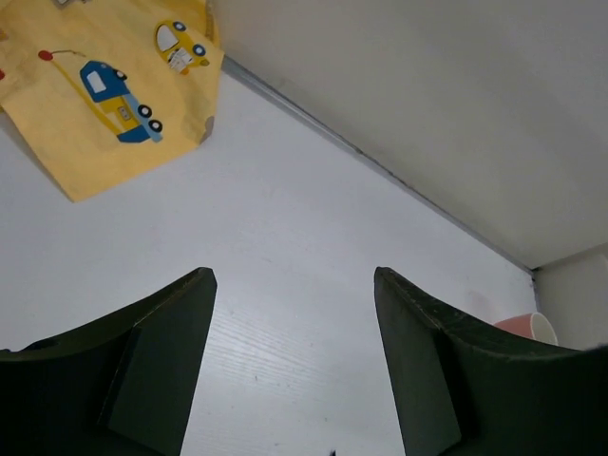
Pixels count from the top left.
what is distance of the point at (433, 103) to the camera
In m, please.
0.608 m.
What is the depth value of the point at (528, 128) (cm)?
62.2 cm.
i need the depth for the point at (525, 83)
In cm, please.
55.6 cm.
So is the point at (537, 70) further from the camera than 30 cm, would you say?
Yes.
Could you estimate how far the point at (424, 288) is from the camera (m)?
0.653 m.
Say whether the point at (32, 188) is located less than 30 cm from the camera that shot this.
No.
